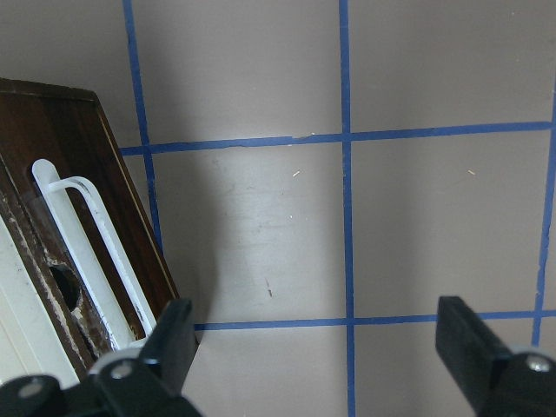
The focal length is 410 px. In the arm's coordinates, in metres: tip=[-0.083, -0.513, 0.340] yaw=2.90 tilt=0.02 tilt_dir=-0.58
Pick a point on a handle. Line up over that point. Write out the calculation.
Handle: pixel (53, 187)
Where the gripper would land: (306, 184)
Error right in the image ≈ -0.205 m
Error up in the image ≈ 0.024 m
Image right, in the arm's axes = (cos(yaw), sin(yaw)) = (cos(2.90), sin(2.90)) = (-0.971, 0.239)
Image up, in the arm's axes = (-sin(yaw), cos(yaw)) = (-0.239, -0.971)
Move = error right × image right + error up × image up = -0.205 × (-0.971, 0.239) + 0.024 × (-0.239, -0.971) = (0.193, -0.072) m
New position = tip + move = (-0.083, -0.513) + (0.193, -0.072) = (0.110, -0.585) m
Distance to move = √(0.193² + (-0.072)²) = 0.206 m
Lined up before the move (within 0.02 m)? 0.206 ≥ 0.02, so no
